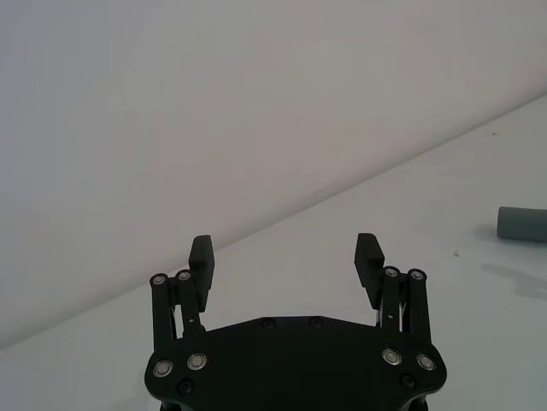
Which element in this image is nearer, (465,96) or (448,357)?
(448,357)

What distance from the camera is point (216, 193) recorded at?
0.357 meters

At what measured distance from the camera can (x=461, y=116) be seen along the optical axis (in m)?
0.549

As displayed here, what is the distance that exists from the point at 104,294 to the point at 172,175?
142 millimetres

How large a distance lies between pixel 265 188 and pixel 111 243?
6.72 inches

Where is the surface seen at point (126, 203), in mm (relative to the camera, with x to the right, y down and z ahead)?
(-138, -3, 314)

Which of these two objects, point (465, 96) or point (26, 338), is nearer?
point (26, 338)

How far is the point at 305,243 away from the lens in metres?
0.340

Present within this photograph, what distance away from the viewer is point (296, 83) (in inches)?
14.05

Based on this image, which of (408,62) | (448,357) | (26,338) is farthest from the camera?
(408,62)

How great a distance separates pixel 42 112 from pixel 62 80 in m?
0.029

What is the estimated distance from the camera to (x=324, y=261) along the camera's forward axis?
0.312 metres

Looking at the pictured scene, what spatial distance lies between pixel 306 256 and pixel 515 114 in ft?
1.702

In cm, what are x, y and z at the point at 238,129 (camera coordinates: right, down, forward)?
(-3.5, -7.8, 34.3)

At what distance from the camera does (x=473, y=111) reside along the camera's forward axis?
559 mm

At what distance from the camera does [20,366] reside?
0.265 metres

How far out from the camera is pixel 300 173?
40.9cm

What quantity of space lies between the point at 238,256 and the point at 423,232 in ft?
0.605

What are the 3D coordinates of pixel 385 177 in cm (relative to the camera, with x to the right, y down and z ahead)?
(14.7, -3.8, 43.5)

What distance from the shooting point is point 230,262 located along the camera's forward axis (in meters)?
0.331

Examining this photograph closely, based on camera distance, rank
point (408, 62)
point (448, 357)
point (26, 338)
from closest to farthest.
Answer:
1. point (448, 357)
2. point (26, 338)
3. point (408, 62)

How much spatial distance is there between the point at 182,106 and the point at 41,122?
11.1cm
